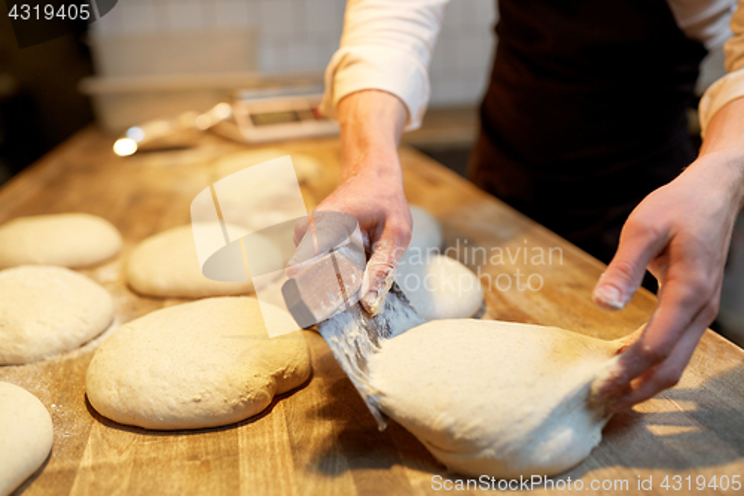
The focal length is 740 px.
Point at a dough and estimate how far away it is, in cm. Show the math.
Position in the image: (494, 395)
Opposite edges: (372, 377), (607, 419)
Size in pixels = sqrt((607 - 372)**2 + (419 - 377)**2) = 239 px
Real size ~ 18.4 cm
Distance = focal length * real size / size in pixels = 740 * 18.4 / 239 = 57.0 cm
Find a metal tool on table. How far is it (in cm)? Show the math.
Position in the image: (341, 297)
Opposite edges: (311, 215), (386, 425)
Size in pixels = sqrt((386 - 311)**2 + (425 - 215)**2) = 223 px
Real size ~ 18.4 cm
Distance = focal length * real size / size in pixels = 740 * 18.4 / 223 = 61.1 cm
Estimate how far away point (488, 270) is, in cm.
89.3
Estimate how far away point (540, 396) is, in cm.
56.1
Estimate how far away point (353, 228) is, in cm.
65.5
